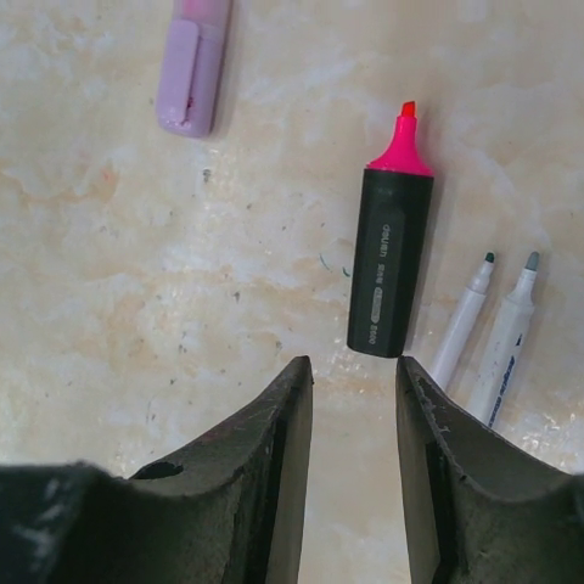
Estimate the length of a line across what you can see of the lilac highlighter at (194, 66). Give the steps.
Real size ≈ 2.3 cm
Opposite edges: (162, 62), (219, 70)
Size in the image = sqrt((219 - 162)^2 + (70 - 62)^2) = 58 px
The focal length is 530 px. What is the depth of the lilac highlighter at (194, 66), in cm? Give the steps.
Distance from the camera = focal length * real size / size in the image = 530 * 2.3 / 58 = 21.0 cm
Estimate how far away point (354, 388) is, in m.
0.231
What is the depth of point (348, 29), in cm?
21.3
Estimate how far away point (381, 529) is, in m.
0.235
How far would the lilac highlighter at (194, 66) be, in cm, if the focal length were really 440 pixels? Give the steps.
Distance from the camera = focal length * real size / size in the image = 440 * 2.3 / 58 = 17.4 cm
